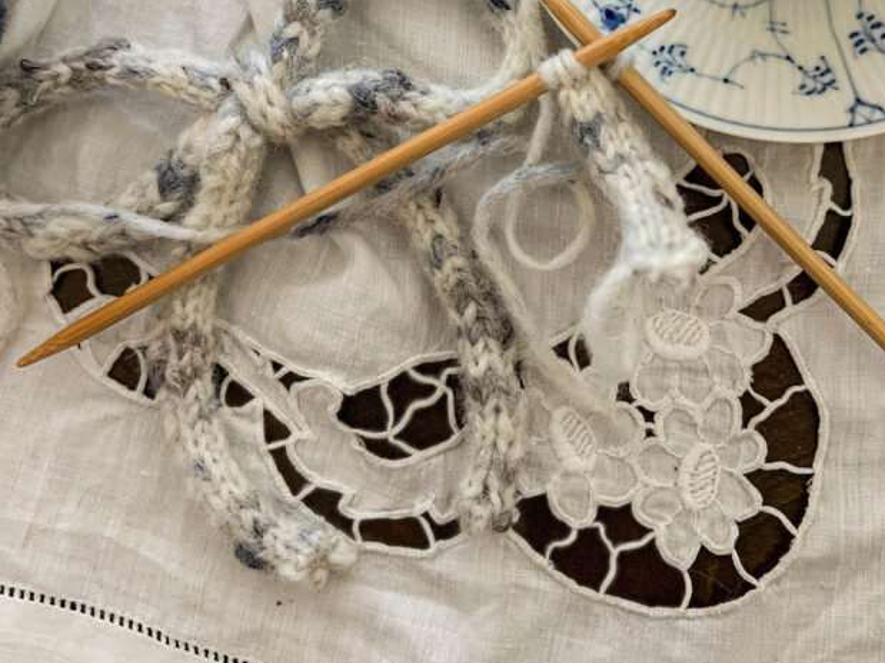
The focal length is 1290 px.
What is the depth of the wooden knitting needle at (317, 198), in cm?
25.9
